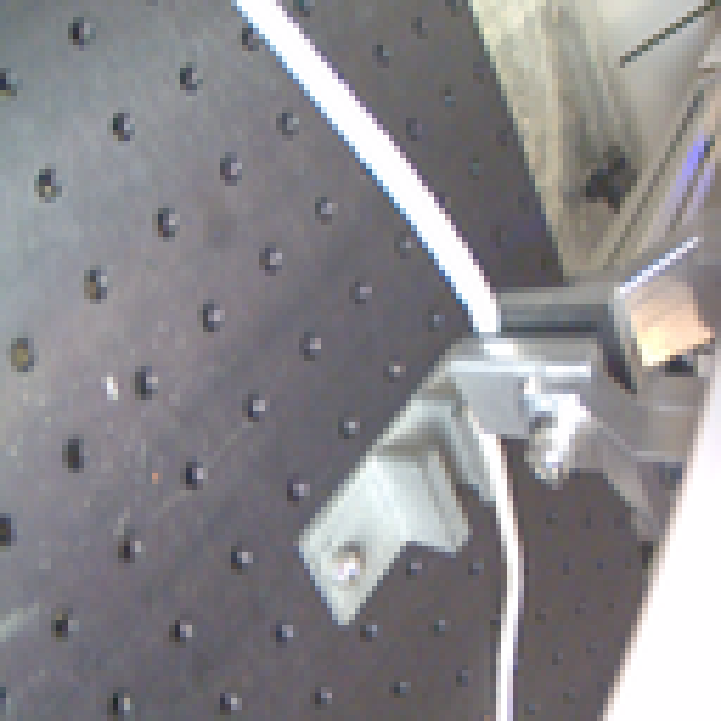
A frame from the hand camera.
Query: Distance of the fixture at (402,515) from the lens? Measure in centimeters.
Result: Approx. 20.9 centimeters.
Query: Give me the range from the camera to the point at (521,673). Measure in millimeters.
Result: Approx. 259 millimeters.
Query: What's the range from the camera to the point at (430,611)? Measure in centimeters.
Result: Approx. 22.4 centimeters.
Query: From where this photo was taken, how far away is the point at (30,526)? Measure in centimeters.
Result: Approx. 14.1 centimeters.
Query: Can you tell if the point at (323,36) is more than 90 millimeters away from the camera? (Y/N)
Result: Y.
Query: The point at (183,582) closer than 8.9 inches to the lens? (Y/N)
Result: Y.
